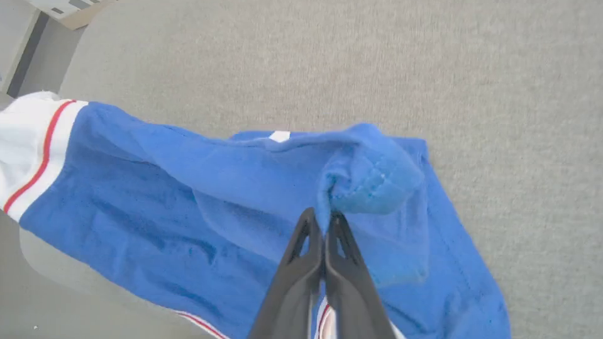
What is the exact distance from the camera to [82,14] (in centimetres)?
143.5

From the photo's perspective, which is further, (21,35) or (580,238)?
(21,35)

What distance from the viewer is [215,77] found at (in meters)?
0.36

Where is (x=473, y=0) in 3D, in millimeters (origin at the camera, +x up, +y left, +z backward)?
(136, -138, -250)

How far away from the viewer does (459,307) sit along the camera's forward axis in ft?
0.60

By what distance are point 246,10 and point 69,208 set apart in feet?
0.92

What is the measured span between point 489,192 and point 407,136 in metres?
0.07

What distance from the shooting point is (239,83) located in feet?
1.11

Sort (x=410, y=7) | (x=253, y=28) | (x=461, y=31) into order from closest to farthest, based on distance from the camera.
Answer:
(x=461, y=31), (x=410, y=7), (x=253, y=28)

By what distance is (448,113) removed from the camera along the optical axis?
230mm

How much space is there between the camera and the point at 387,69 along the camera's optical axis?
26.4 centimetres

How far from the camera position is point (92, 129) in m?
0.24

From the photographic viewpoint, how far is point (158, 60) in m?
0.43

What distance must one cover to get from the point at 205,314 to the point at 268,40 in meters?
0.28

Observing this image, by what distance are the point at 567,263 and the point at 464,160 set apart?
0.286ft

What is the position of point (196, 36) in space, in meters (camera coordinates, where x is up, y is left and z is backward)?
(0.168, 0.132, -0.405)

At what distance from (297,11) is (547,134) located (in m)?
0.26

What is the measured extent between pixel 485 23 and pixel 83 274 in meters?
0.52

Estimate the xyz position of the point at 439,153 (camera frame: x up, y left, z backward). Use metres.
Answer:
(0.011, -0.101, -0.225)

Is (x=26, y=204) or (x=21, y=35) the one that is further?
(x=21, y=35)

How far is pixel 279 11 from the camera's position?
1.145 feet

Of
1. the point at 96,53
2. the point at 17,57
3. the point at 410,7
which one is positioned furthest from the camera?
the point at 17,57

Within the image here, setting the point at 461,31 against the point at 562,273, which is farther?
the point at 461,31
